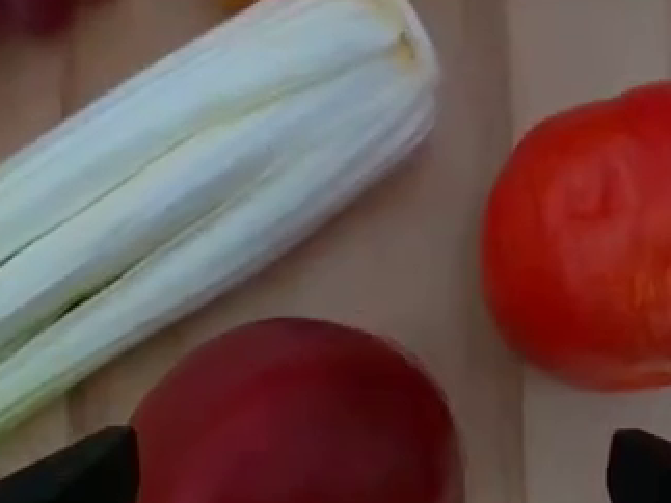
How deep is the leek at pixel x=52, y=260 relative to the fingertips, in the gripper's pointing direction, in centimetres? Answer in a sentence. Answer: The approach-axis offset between the TCP and the leek at pixel x=52, y=260 is 7 centimetres.
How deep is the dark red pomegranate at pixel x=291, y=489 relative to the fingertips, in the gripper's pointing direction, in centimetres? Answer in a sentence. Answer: The approach-axis offset between the TCP and the dark red pomegranate at pixel x=291, y=489 is 3 centimetres.
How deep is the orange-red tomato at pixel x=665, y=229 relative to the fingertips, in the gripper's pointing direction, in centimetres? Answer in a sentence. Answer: The approach-axis offset between the TCP and the orange-red tomato at pixel x=665, y=229 is 3 centimetres.
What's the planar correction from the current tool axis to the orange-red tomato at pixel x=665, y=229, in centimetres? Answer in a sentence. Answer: To center the orange-red tomato at pixel x=665, y=229 on the tool axis, the gripper moves 6 centimetres to the right and 3 centimetres up.
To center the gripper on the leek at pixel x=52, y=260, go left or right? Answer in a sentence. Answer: From the hand's current position, the leek at pixel x=52, y=260 is to the left.
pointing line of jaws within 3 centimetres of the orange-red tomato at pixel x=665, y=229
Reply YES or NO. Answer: NO
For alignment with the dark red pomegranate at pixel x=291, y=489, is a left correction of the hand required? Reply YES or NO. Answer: YES
